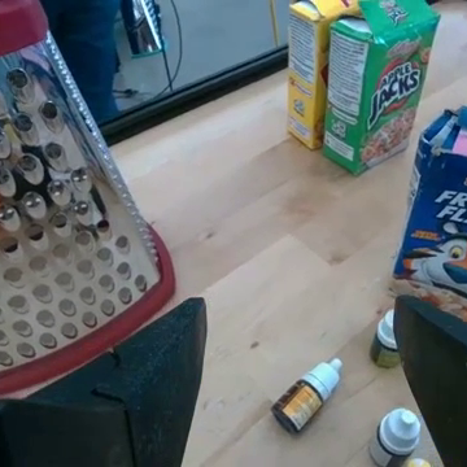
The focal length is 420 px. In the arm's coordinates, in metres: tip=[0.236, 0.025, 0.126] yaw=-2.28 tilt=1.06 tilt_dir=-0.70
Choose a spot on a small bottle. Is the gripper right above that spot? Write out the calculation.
Small bottle: at (300, 402)
Where the gripper would land: (283, 455)
Offset right in the image ~ 0.009 m
Offset up in the image ~ 0.021 m
Image right, in the arm's axes = (cos(yaw), sin(yaw)) = (cos(-2.28), sin(-2.28)) = (-0.651, -0.759)
Image up, in the arm's axes = (-sin(yaw), cos(yaw)) = (0.759, -0.651)
Move = offset right * image right + offset up * image up = 0.009 * (-0.651, -0.759) + 0.021 * (0.759, -0.651) = (0.010, -0.021) m
Goal = tip + move = (0.236, 0.025) + (0.010, -0.021) = (0.246, 0.004) m
Length of the move = sqrt(0.010**2 + (-0.021)**2) = 0.023 m
Lined up (within 0.02 m)? 0.023 >= 0.02, so no
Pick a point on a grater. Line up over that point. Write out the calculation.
Grater: at (0, 238)
Where the gripper would land: (283, 455)
Offset right in the image ~ -0.134 m
Offset up in the image ~ 0.071 m
Image right, in the arm's axes = (cos(yaw), sin(yaw)) = (cos(-2.28), sin(-2.28)) = (-0.651, -0.759)
Image up, in the arm's axes = (-sin(yaw), cos(yaw)) = (0.759, -0.651)
Move = offset right * image right + offset up * image up = -0.134 * (-0.651, -0.759) + 0.071 * (0.759, -0.651) = (0.141, 0.055) m
Goal = tip + move = (0.236, 0.025) + (0.141, 0.055) = (0.377, 0.080) m
Length of the move = sqrt(0.141**2 + 0.055**2) = 0.151 m
Lined up before the move (within 0.02 m)? 0.151 >= 0.02, so no
